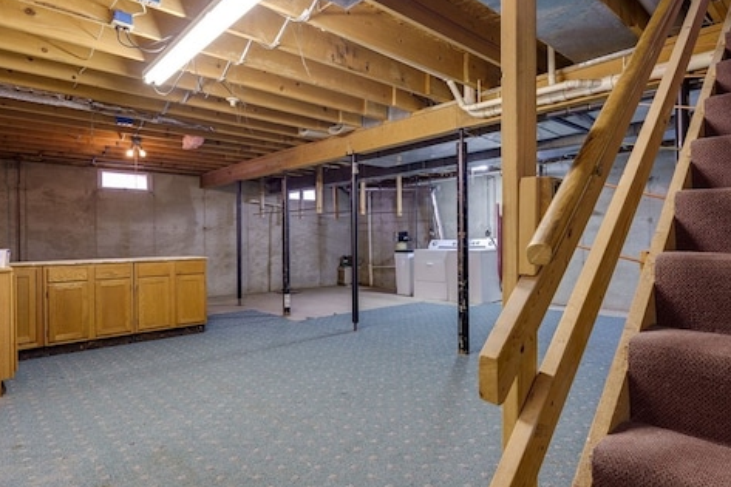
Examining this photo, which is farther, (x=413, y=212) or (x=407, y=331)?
(x=413, y=212)

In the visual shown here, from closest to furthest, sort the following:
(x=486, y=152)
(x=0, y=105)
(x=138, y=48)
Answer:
(x=138, y=48) < (x=0, y=105) < (x=486, y=152)

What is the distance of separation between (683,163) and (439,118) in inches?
114

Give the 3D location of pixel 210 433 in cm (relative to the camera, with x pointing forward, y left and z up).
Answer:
(262, 90, -111)

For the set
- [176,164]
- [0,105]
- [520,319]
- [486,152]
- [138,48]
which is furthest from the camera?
[176,164]

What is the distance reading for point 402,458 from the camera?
7.49ft

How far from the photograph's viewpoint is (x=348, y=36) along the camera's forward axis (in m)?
2.88

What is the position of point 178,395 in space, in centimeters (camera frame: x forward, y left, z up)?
(329, 137, -111)

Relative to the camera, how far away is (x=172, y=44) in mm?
2780

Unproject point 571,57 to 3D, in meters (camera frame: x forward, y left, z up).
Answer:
(3.43, -1.60, 1.45)

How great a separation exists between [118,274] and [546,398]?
5.04 metres

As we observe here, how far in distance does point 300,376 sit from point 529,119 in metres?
2.95

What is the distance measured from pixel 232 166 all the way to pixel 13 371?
17.2 feet

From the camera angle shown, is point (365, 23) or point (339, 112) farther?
point (339, 112)

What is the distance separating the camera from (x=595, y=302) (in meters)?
1.25

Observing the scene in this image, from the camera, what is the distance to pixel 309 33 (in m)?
3.20

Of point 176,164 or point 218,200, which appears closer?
point 176,164

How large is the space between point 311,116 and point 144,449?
357 centimetres

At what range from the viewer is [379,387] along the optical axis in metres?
3.36

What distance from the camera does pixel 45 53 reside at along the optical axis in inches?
123

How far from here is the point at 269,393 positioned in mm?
3271

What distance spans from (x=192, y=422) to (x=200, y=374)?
1043 millimetres

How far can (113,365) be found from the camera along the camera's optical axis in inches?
163
